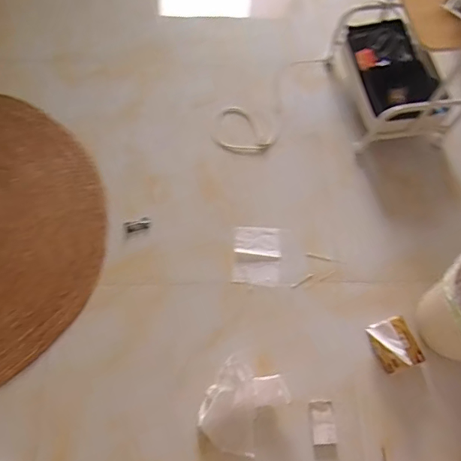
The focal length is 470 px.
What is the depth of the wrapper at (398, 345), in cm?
121.4
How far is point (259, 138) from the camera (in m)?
1.49
